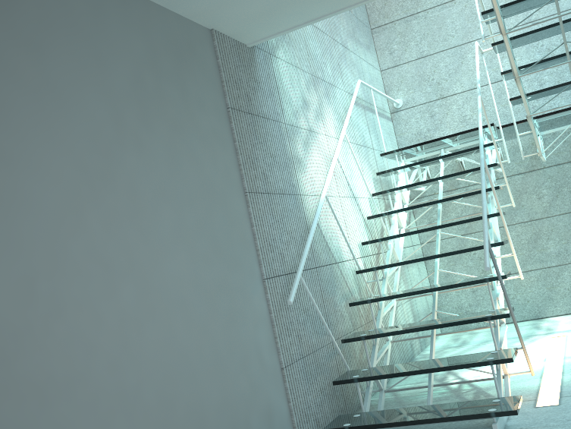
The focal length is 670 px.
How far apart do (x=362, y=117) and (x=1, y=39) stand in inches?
143

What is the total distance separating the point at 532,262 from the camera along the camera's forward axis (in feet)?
18.6

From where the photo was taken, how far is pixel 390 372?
10.3 feet

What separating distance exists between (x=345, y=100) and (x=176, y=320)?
2.92 m

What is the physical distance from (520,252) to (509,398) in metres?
3.06

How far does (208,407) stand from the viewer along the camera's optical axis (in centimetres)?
242

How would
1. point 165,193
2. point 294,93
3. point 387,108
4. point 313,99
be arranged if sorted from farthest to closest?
point 387,108 → point 313,99 → point 294,93 → point 165,193

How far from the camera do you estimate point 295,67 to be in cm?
408

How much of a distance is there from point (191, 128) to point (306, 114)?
55.7 inches

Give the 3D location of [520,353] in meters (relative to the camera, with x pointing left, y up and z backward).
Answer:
(-1.51, -0.89, -4.36)

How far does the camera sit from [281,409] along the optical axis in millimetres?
2931

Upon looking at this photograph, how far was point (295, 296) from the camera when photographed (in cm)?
330

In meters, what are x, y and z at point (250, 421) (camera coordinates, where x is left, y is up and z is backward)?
(0.14, -0.82, -2.67)

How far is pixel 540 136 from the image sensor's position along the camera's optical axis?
536 centimetres

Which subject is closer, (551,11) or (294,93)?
(294,93)

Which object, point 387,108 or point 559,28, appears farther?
point 387,108

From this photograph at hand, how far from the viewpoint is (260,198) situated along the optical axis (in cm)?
319

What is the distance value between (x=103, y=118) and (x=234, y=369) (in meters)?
1.10

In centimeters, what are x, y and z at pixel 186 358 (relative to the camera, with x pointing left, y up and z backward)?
(35, -50, -236)

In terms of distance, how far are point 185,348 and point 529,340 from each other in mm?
3178

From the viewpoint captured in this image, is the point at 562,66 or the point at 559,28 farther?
the point at 562,66

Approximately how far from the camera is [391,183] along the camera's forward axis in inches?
206

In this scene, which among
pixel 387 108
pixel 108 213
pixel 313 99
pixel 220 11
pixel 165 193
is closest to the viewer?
pixel 108 213
